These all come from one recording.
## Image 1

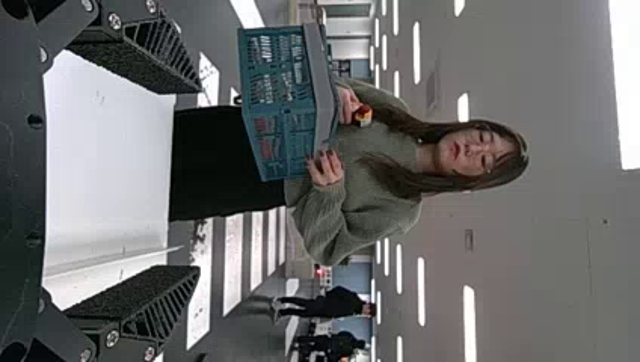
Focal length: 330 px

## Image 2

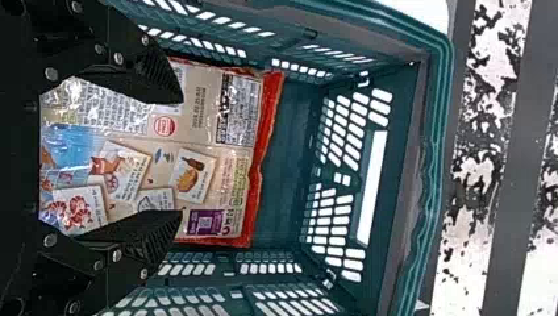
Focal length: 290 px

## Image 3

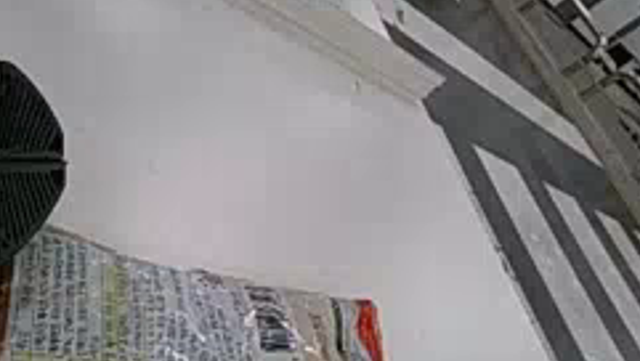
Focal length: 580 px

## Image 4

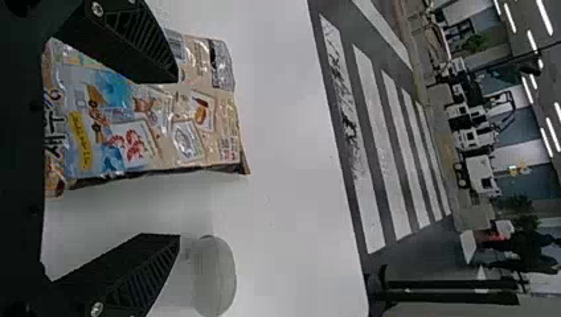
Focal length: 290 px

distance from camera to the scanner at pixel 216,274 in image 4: 0.23 meters
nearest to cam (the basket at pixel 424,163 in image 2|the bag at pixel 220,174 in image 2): The basket
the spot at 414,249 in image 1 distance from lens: 6.94 meters
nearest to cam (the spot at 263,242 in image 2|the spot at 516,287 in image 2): The spot at 263,242 in image 2
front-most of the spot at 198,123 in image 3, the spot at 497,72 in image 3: The spot at 198,123 in image 3
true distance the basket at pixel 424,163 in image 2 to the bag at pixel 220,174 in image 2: 0.15 meters
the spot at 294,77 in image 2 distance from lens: 0.29 meters
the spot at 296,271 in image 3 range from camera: 0.35 meters
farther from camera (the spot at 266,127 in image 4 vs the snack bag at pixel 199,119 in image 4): The spot at 266,127 in image 4
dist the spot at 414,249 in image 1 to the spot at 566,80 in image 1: 5.10 meters
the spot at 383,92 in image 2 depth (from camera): 0.22 meters
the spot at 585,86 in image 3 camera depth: 7.01 meters
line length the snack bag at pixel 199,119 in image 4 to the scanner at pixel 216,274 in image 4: 0.15 meters
